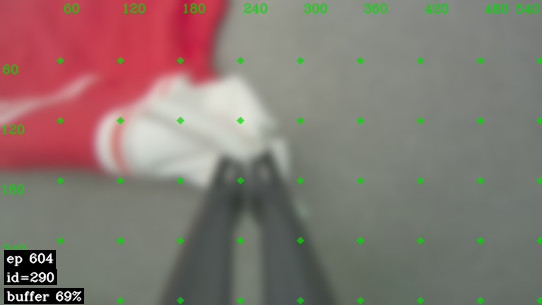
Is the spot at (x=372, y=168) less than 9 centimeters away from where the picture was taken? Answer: nope
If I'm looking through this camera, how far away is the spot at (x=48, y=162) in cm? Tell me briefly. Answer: It's about 14.6 centimeters away.
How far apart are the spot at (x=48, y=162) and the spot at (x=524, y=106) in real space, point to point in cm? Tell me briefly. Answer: Estimated: 27.1 centimeters.
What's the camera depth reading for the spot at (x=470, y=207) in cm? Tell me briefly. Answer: 14.8 centimeters or so.
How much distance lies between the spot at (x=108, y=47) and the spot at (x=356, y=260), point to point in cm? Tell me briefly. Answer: It comes to 24.0 centimeters.
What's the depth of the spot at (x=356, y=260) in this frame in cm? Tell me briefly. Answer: Roughly 14.8 centimeters.
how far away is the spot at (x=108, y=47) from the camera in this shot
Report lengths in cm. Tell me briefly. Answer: About 21.2 centimeters from the camera.
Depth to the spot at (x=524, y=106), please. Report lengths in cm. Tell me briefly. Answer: That's 15.6 centimeters.
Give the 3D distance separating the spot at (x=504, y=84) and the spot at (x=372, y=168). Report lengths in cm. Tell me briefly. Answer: It comes to 9.0 centimeters.
